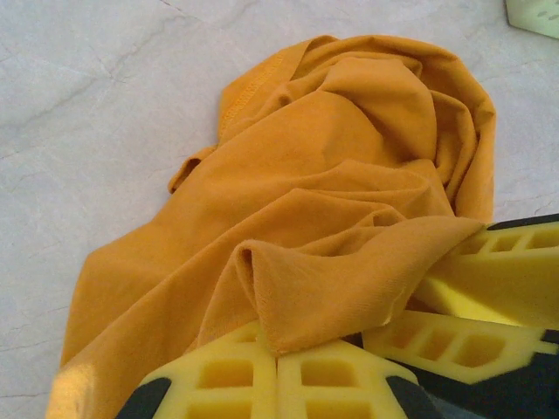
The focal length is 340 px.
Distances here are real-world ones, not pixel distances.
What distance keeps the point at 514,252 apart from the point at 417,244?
27mm

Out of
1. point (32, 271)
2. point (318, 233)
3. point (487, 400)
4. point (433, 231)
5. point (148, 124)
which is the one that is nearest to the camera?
point (487, 400)

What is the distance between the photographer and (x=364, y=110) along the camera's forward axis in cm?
22.0

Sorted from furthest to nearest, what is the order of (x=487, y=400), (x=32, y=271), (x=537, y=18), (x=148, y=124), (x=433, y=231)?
(x=537, y=18) > (x=148, y=124) > (x=32, y=271) > (x=433, y=231) > (x=487, y=400)

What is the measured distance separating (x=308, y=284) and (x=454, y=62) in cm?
21.9

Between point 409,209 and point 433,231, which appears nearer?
point 433,231

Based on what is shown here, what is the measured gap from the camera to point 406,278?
0.09 m

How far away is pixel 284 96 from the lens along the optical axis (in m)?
0.20

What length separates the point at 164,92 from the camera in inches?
8.71

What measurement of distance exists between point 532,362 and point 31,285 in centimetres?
21.3

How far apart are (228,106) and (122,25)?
0.09 meters

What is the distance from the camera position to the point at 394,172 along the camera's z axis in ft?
0.56

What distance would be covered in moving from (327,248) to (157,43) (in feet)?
0.60

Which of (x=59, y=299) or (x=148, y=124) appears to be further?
(x=148, y=124)

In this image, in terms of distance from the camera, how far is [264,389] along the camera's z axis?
0.199ft

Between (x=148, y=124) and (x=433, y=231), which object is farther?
(x=148, y=124)

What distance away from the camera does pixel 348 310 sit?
0.256 feet

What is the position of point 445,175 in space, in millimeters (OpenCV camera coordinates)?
(114, -23, 227)

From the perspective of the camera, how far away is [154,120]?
216 mm

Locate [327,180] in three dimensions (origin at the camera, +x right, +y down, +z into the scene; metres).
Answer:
(0.025, -0.014, 0.158)

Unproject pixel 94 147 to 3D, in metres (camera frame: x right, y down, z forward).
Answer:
(-0.107, -0.038, 0.203)

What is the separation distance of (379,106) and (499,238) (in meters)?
0.14

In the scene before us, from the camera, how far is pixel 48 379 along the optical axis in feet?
0.57
